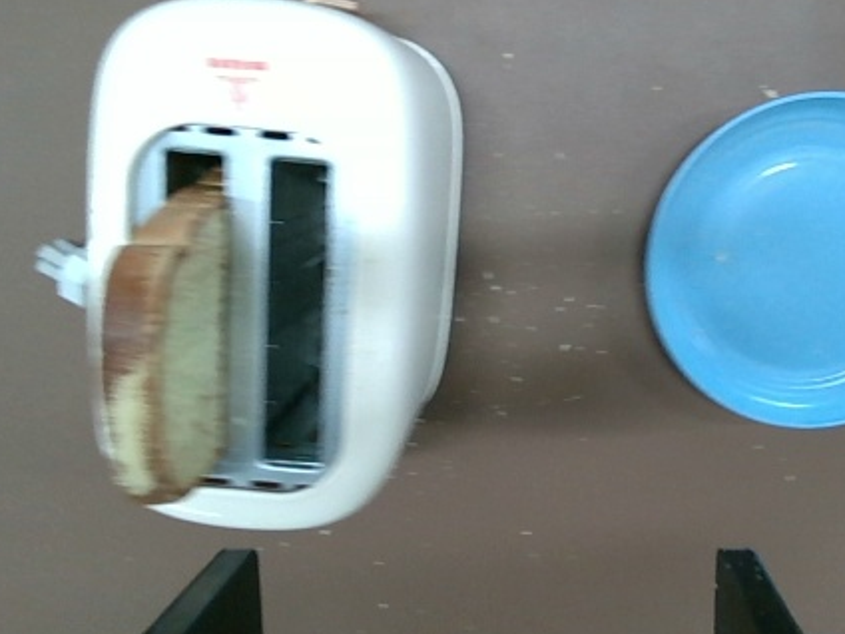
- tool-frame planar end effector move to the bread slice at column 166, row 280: left: 11.1 cm, then up: 5.3 cm
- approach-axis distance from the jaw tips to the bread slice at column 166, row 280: 9.0 cm
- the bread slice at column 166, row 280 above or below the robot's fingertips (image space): above
